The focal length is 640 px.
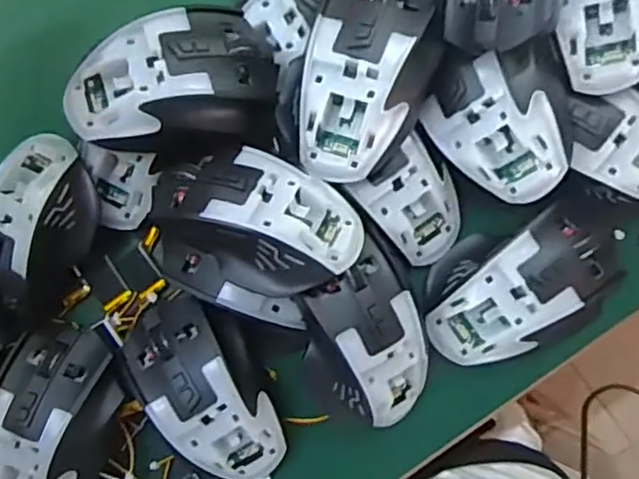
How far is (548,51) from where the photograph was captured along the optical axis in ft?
1.180

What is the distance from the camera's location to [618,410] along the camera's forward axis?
114.7cm

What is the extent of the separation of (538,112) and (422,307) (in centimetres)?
12.8

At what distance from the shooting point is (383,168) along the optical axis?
0.364 metres

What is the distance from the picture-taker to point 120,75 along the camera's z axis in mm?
341

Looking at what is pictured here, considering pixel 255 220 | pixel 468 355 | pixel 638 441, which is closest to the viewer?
pixel 255 220

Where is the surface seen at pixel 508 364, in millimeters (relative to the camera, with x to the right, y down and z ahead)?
(112, 75, 396)

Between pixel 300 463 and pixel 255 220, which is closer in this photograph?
pixel 255 220

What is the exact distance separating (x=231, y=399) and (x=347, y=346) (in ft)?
0.242

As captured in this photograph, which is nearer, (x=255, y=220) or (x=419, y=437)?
(x=255, y=220)

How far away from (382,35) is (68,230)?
20.2 centimetres

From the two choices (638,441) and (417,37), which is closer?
(417,37)

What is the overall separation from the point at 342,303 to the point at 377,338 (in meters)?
0.026

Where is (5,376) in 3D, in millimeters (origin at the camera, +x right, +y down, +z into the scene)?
(-182, 79, 353)

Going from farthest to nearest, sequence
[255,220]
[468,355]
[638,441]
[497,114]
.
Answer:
[638,441], [468,355], [497,114], [255,220]

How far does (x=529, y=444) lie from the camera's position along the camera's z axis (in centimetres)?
54.5

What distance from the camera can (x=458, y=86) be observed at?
0.364m

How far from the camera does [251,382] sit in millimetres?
364

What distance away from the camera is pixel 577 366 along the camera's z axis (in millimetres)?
1079

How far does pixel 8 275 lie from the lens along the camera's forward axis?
1.176ft

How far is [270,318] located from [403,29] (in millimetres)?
170

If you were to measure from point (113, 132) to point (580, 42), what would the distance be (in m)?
0.250

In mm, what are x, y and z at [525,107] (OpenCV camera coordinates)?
(105, -68, 349)
